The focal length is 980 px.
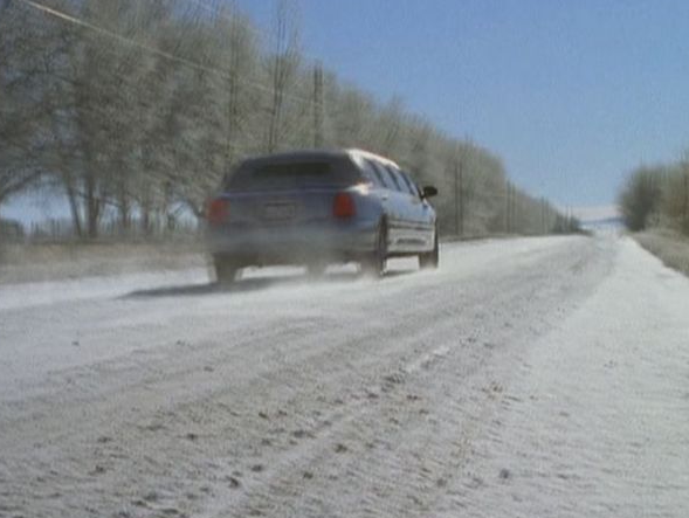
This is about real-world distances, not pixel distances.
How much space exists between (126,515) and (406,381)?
249cm

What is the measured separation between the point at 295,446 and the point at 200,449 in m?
0.39

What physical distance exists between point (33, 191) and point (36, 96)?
244 cm

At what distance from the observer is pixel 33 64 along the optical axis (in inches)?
894

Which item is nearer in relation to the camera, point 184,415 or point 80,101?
point 184,415

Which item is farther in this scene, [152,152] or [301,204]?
[152,152]

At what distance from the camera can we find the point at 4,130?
22546mm

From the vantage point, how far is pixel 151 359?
5922 millimetres

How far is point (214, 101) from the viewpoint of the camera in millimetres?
30912

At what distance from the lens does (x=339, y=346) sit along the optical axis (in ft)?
21.5

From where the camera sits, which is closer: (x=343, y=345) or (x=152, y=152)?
(x=343, y=345)

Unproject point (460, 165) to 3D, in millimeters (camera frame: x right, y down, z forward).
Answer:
(7643, -6177, 64463)

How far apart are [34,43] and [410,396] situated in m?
19.8

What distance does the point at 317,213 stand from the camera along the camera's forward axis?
11563 mm

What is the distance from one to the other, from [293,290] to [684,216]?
1859 centimetres

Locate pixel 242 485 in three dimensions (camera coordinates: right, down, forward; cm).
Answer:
(-37, 81, 349)

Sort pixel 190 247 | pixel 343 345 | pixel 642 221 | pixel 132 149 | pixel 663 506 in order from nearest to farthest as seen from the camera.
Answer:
pixel 663 506
pixel 343 345
pixel 190 247
pixel 132 149
pixel 642 221

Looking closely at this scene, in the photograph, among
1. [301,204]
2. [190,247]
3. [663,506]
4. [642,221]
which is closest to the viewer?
[663,506]

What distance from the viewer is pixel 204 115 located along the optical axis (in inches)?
1212

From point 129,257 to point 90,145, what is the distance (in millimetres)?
9627

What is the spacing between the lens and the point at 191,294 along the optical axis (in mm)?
10478

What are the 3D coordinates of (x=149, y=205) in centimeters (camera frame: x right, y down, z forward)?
(-585, -161, 2915)

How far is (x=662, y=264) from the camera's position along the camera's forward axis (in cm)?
1715
